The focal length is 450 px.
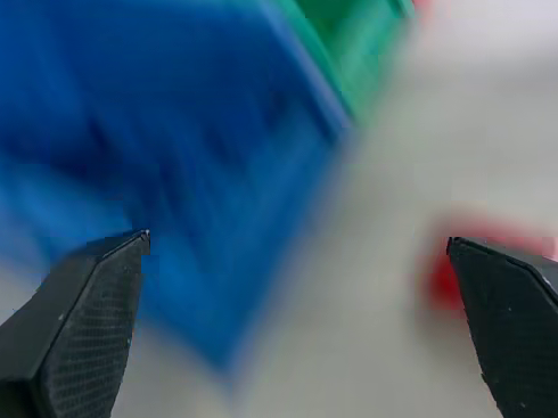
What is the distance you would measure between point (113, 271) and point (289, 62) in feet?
0.405

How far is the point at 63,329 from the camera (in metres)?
0.060

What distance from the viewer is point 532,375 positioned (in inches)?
2.73

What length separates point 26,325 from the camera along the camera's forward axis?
0.061 metres

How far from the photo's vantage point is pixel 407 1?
268 millimetres

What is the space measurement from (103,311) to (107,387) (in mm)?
13

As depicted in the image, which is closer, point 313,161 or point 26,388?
point 26,388

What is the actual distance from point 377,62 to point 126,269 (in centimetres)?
19.1

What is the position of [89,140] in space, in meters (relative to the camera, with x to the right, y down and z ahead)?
(-0.097, -0.035, 0.228)

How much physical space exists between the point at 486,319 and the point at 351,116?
129 millimetres

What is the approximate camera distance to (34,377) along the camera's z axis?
2.12 inches

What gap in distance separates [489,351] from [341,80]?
0.473 ft

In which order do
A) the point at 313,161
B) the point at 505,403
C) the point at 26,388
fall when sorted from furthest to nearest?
the point at 313,161
the point at 505,403
the point at 26,388

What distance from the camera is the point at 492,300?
8.1 centimetres

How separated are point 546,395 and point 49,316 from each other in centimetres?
7.3

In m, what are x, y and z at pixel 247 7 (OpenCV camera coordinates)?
(-0.012, -0.076, 0.170)

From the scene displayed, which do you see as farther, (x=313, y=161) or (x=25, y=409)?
(x=313, y=161)

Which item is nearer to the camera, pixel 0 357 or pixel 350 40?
pixel 0 357

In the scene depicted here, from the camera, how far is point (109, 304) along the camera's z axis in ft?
0.245

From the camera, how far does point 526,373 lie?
0.070 m

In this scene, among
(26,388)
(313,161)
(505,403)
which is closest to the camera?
(26,388)

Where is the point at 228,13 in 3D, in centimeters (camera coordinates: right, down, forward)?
(-2.0, -7.6, 17.4)

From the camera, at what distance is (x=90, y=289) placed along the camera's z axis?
67mm
